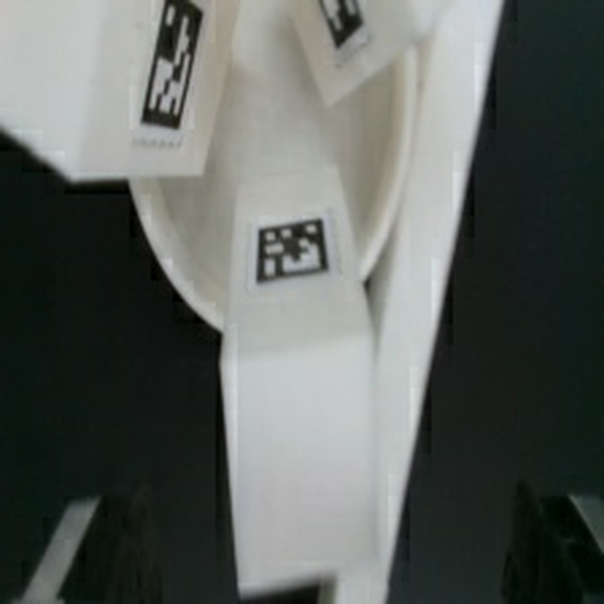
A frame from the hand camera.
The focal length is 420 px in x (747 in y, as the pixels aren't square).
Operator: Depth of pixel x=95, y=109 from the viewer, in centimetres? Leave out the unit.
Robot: 8.2
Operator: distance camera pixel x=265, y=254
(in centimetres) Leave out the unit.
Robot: 11.5
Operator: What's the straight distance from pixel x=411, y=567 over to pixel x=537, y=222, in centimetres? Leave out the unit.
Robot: 10.6
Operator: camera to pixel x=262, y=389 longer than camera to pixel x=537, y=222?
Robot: No
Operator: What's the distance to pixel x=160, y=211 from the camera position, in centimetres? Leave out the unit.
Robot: 14.8
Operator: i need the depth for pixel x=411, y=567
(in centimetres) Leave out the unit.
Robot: 20.7
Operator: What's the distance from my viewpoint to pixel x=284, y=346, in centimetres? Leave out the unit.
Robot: 9.0
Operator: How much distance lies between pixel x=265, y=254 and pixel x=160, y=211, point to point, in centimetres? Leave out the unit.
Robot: 5.2
